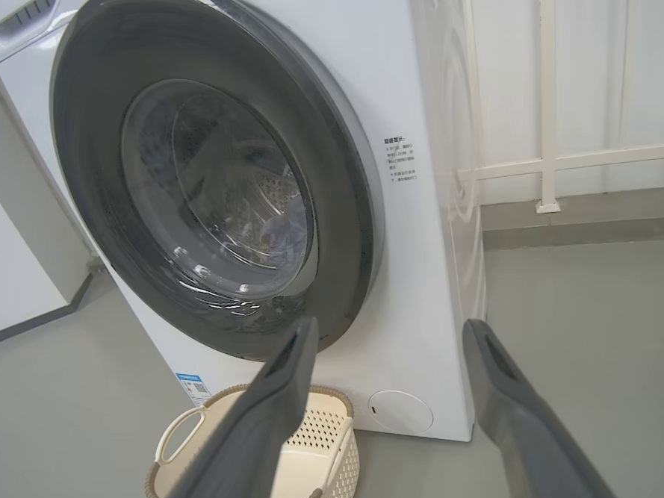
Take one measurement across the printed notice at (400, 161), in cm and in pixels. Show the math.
True span ≈ 4.5 cm
Endpoints: (398, 136), (402, 180)
Span in the image = sqrt((402 - 398)^2 + (180 - 136)^2) = 44 px
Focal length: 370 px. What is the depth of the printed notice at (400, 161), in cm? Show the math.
Depth = focal length * true span / span in the image = 370 * 4.5 / 44 = 37.8 cm
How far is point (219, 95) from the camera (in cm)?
42.8
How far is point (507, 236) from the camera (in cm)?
114.3
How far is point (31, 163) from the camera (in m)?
1.449
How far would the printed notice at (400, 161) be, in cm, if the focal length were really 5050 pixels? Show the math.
Depth = focal length * true span / span in the image = 5050 * 4.5 / 44 = 516.5 cm
